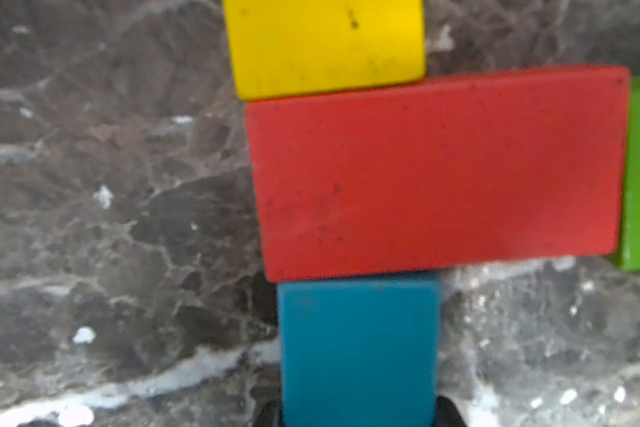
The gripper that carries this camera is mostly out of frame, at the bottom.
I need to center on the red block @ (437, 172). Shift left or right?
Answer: Right
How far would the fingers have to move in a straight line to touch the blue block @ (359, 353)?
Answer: ~2.8 centimeters
